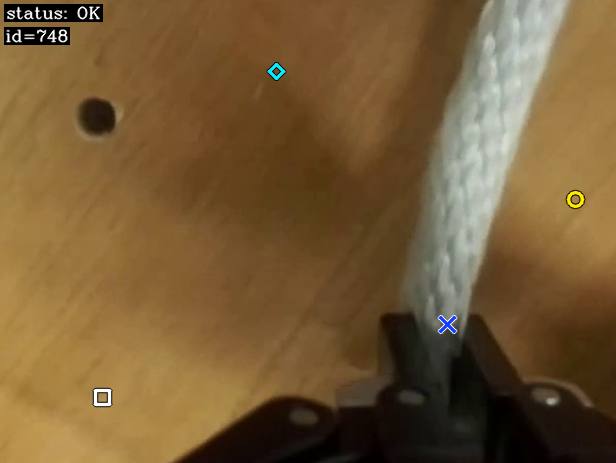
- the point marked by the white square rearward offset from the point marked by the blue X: 4 cm
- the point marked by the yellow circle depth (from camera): 20 cm
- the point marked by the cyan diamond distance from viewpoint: 18 cm
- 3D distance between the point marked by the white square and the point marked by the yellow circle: 13 cm
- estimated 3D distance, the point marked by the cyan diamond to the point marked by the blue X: 7 cm
